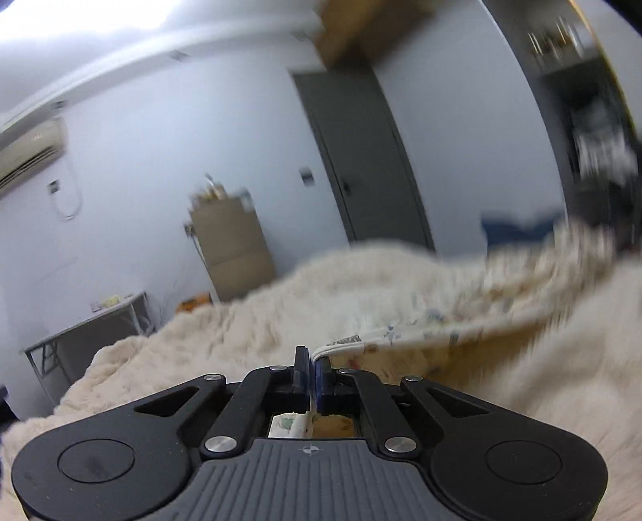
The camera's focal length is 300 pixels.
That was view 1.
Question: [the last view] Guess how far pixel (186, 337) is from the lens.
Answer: I'd estimate 96cm.

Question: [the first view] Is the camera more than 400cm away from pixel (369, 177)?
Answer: no

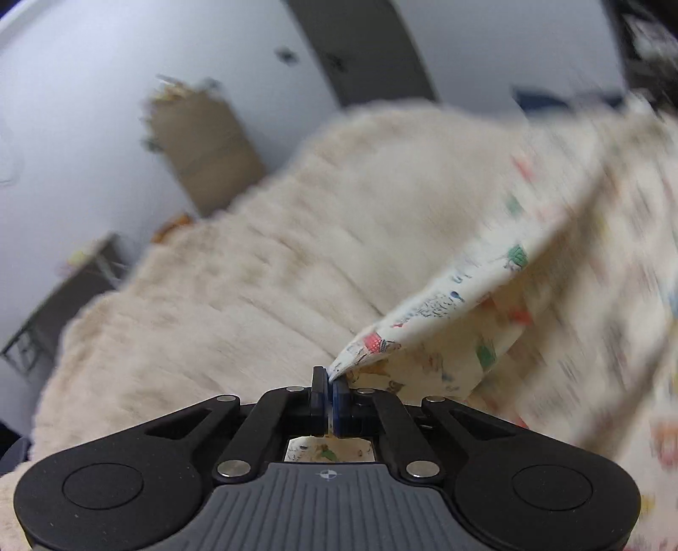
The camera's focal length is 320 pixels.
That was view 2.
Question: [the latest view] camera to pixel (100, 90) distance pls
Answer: Maybe 104cm.

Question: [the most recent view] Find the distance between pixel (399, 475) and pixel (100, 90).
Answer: Around 190cm.

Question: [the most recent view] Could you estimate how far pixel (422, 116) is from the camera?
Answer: Pixel (422, 116) sits about 55cm away.

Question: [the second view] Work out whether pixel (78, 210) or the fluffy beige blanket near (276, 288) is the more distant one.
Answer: It would be pixel (78, 210).

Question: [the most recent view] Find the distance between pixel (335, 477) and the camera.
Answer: That's 6cm.

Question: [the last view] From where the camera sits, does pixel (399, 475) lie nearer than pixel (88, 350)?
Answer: yes

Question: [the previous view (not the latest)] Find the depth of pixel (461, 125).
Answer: 177cm or so.

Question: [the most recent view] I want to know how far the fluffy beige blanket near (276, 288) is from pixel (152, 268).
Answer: Somewhere around 49cm.

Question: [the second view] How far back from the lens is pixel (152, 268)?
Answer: Estimated at 73cm.

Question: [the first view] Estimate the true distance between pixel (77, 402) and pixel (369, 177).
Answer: Approximately 230cm.

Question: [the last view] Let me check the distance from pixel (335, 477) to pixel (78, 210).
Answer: Around 182cm, point to point.

